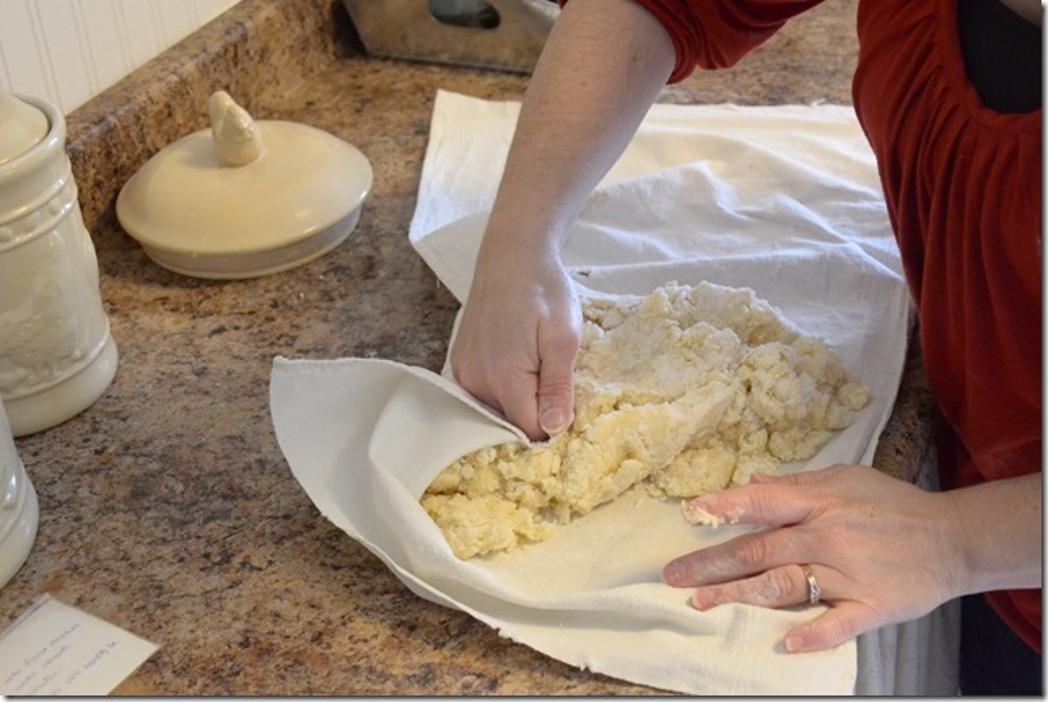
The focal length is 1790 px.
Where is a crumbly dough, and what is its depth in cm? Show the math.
Position in the image: (656, 417)
Endpoints: (432, 515), (822, 346)
Size in pixels = sqrt((822 - 432)^2 + (515 - 346)^2) = 425 px
Real size: about 27.1 cm
Depth = focal length * real size / size in pixels = 1790 * 27.1 / 425 = 114.1 cm
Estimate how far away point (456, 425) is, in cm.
111.6
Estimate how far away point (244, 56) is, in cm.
160.7
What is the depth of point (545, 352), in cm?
114.7
